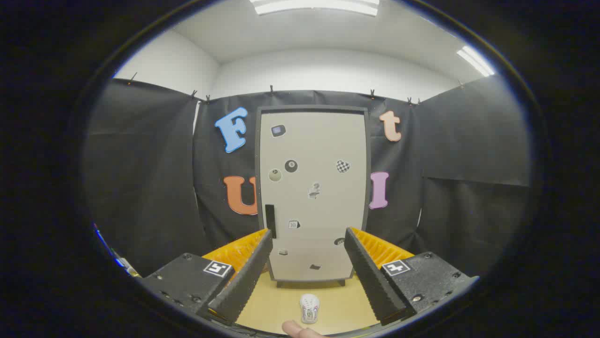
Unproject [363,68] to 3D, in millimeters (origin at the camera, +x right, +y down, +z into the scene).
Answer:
(591, -1095, 1025)

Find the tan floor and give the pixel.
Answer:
[276,305]

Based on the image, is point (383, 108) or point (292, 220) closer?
point (292, 220)

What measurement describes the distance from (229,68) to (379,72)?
155.0cm

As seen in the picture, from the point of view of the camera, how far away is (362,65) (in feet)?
3.366

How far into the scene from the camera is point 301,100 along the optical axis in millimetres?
990

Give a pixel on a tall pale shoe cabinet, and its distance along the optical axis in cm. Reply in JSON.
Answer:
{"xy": [313, 188], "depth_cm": 49.1}

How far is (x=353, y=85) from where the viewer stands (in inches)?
40.41

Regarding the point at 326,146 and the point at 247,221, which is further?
the point at 247,221

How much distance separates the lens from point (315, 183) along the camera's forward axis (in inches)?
19.30

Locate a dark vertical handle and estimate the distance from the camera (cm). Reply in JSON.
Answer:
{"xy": [270, 221], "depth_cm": 50.3}

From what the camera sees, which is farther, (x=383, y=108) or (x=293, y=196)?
(x=383, y=108)

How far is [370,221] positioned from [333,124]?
2.829 feet

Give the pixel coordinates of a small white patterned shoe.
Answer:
(309, 309)

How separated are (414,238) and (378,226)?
415 mm

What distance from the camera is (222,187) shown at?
96.6 centimetres

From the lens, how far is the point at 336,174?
0.486 metres

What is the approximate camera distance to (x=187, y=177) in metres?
0.845

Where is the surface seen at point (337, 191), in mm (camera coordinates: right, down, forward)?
(125, 87, 488)

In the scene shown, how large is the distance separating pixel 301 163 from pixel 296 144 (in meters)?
0.072

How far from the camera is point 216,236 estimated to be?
0.930 metres
